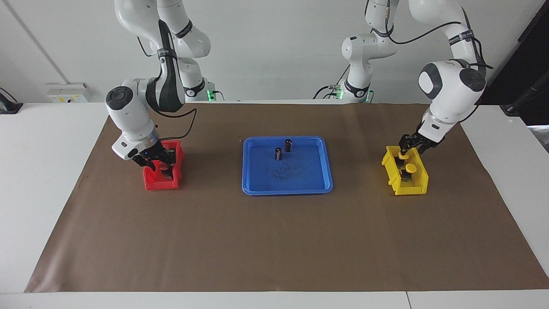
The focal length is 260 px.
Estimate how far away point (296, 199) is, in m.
0.96
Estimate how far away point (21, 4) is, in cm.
144.0
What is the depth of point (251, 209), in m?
0.94
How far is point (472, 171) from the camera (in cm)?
104.6
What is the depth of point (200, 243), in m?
0.86
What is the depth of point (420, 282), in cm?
80.3
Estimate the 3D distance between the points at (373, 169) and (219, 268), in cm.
67.2
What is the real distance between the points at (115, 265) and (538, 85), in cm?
180.0
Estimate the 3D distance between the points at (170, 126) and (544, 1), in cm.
219.8
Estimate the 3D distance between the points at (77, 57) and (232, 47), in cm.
99.9
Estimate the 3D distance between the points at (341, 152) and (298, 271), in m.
0.50
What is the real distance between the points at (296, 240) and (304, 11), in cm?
128.7
